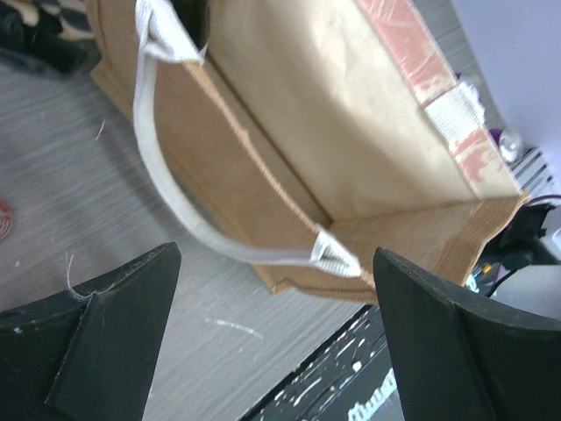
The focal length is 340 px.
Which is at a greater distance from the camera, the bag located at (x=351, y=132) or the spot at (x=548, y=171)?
the spot at (x=548, y=171)
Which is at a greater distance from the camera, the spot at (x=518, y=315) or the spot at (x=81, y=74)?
the spot at (x=81, y=74)
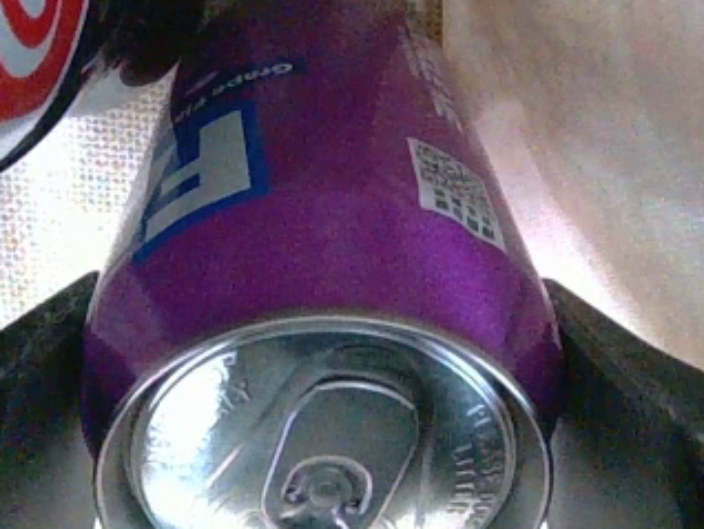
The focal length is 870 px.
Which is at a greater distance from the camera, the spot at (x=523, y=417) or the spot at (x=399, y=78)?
the spot at (x=399, y=78)
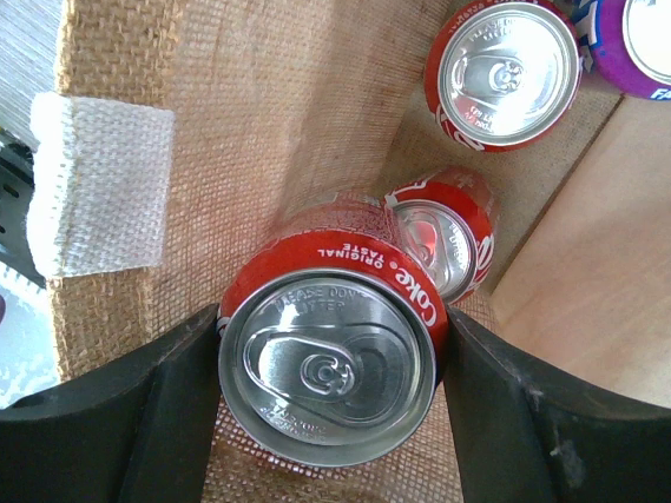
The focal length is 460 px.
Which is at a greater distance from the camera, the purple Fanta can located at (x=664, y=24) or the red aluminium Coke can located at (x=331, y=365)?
the purple Fanta can
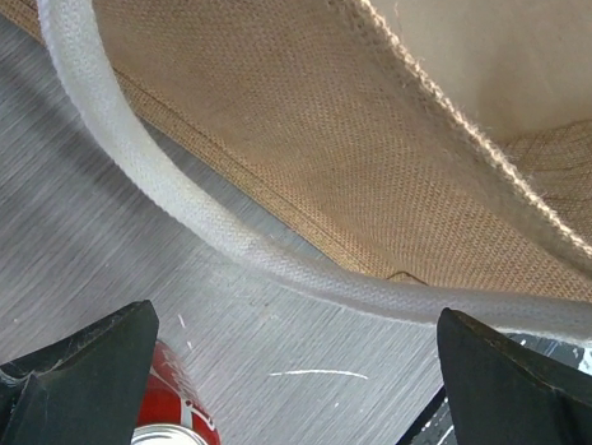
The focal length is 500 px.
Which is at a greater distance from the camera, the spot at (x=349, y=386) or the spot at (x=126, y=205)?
the spot at (x=349, y=386)
